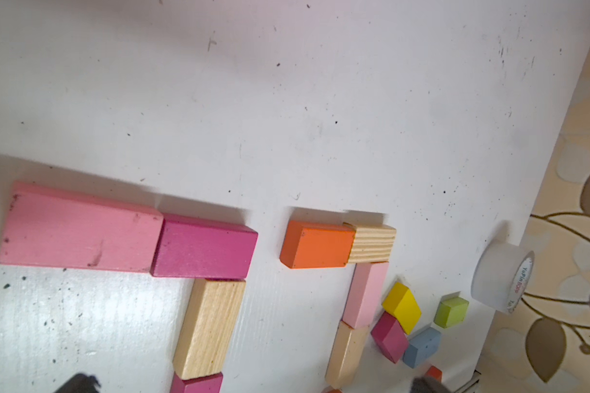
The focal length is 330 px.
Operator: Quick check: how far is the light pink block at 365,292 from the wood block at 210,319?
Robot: roughly 157 mm
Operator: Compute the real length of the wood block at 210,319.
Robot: roughly 59 mm
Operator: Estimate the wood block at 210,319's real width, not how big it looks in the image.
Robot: roughly 32 mm
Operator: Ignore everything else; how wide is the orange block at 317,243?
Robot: roughly 31 mm
